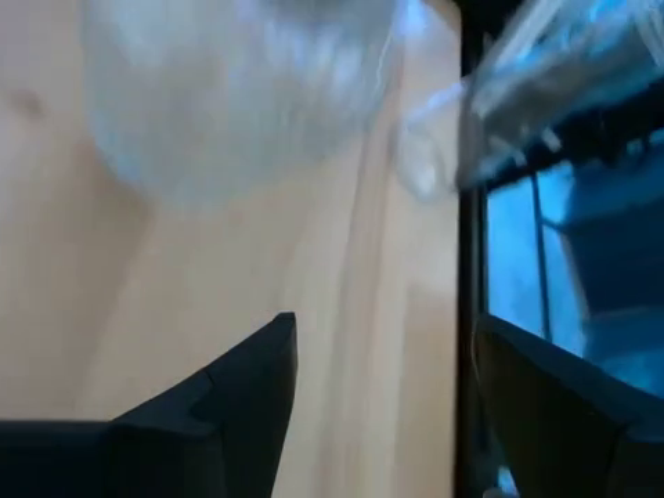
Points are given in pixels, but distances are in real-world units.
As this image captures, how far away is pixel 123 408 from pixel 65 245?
5.8cm

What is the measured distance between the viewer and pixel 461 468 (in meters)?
0.241

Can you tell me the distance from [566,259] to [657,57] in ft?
8.364

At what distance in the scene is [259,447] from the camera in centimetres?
7.3

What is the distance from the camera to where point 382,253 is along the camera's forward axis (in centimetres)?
25.3

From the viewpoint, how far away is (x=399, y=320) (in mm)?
245

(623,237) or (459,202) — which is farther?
(623,237)

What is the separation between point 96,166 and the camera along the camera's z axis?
167mm

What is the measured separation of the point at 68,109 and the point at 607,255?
2637 mm

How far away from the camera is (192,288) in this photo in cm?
17.6

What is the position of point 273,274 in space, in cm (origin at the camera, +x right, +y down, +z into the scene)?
(-2.6, 1.2, 20.2)

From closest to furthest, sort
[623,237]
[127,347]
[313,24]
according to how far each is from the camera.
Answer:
[127,347] → [313,24] → [623,237]

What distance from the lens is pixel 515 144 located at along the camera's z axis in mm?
266

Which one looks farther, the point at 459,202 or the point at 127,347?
the point at 459,202

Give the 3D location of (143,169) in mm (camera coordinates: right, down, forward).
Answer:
(-74, -31, 178)

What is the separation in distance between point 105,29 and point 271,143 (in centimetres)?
8.3

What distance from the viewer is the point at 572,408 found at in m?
0.066
